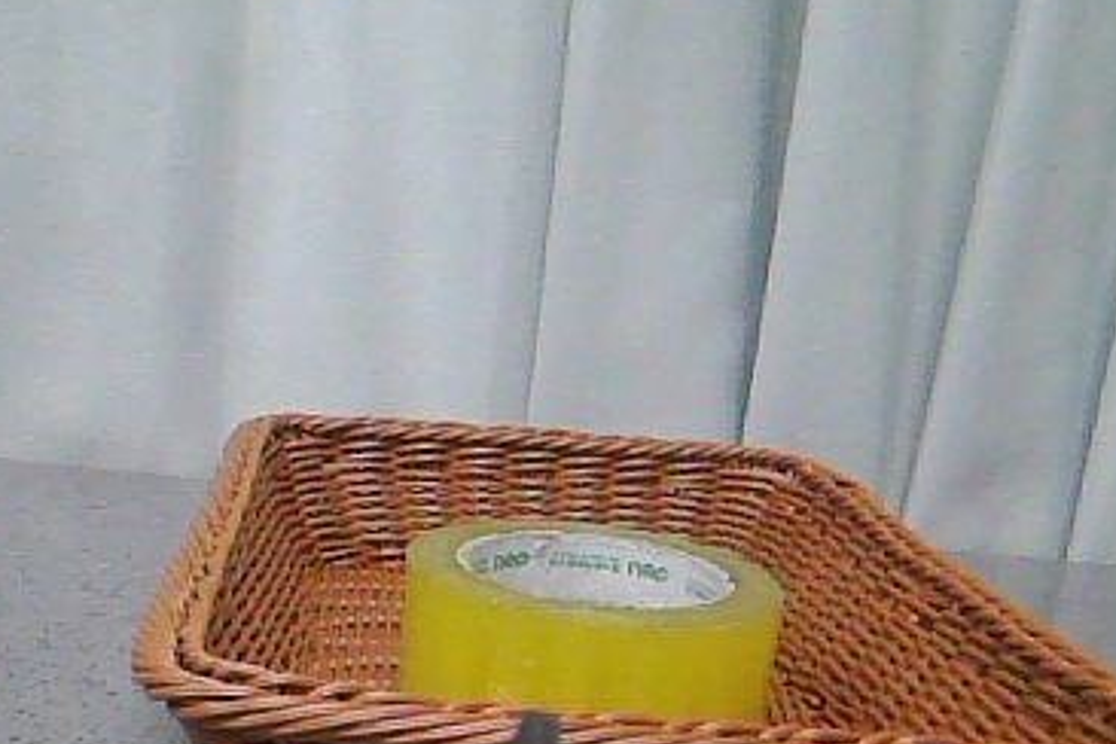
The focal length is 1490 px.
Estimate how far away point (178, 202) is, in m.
0.748
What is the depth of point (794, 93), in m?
0.750
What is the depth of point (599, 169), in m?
0.749
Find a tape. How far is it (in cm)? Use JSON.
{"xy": [547, 614], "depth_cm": 38.9}
